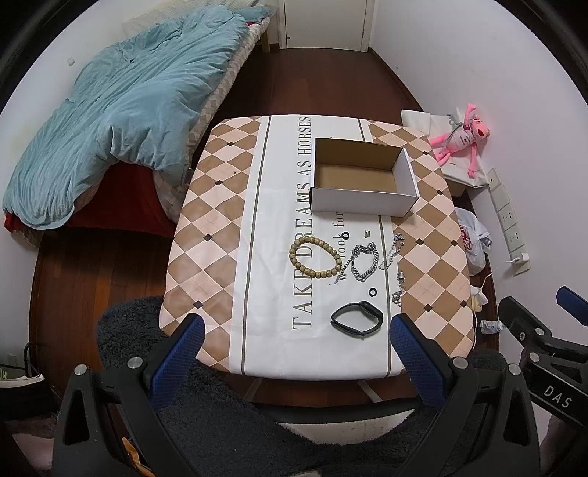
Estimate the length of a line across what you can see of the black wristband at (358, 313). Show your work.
Real span ≈ 5.3 cm
Edge pixels: (351, 334), (363, 300)
Span in pixels = √((363 − 351)² + (334 − 300)²) = 36 px
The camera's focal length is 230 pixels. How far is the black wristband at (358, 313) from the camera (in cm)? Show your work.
Distance from the camera = focal length × real span / span in pixels = 230 × 5.3 / 36 = 33.9 cm
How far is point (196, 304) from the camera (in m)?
0.33
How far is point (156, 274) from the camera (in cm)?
81.3
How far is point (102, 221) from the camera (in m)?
0.61
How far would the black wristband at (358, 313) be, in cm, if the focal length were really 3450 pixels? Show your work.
Distance from the camera = focal length × real span / span in pixels = 3450 × 5.3 / 36 = 507.9 cm
